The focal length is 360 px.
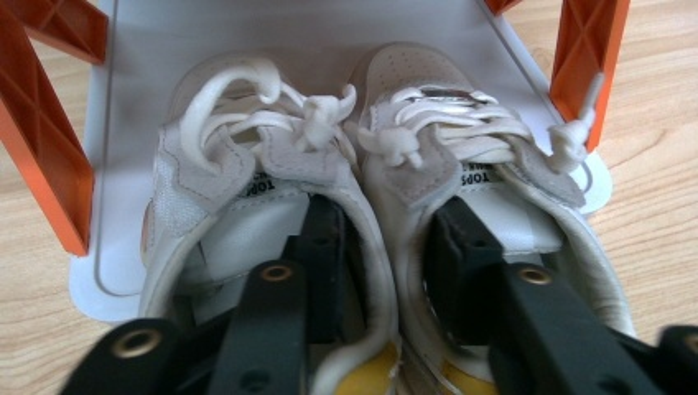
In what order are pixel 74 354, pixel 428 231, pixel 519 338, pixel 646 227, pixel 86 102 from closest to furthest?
pixel 519 338
pixel 428 231
pixel 74 354
pixel 646 227
pixel 86 102

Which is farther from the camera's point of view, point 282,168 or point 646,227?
point 646,227

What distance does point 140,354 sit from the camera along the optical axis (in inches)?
2.13

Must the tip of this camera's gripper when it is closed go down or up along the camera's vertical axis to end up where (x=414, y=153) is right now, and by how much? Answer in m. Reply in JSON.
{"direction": "up", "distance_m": 0.019}

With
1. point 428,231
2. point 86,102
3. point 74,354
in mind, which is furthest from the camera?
point 86,102

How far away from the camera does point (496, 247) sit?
0.238 ft

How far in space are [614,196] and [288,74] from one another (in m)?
0.183

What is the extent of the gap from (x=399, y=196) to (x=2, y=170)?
0.648 ft

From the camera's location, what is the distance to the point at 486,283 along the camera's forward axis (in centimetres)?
7.4

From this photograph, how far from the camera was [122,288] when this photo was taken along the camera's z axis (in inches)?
5.50

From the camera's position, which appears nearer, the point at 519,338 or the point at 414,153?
the point at 519,338

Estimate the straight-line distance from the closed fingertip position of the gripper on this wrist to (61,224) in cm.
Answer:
12.1

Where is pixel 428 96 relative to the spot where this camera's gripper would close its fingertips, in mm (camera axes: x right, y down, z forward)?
(16, -40, 1)

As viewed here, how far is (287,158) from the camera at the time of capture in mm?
91

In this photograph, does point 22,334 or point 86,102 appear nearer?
point 22,334

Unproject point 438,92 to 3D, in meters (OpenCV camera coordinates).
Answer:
(0.029, -0.034, 0.116)

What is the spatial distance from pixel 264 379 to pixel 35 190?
0.429 feet

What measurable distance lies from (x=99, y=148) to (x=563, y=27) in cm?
23.4

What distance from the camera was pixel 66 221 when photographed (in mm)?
135

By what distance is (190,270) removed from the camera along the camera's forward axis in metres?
0.090

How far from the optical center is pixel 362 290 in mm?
87

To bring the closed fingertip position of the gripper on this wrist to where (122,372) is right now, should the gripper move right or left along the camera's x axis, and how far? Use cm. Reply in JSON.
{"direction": "left", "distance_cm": 4.2}

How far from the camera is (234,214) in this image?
93mm

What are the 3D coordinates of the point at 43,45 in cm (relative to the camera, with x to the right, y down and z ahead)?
(-18.1, -9.1, 21.1)

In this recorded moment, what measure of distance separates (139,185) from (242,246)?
9.9 centimetres

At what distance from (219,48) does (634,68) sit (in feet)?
0.841

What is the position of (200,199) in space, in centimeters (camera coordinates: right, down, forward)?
(-3.5, 0.0, 8.4)
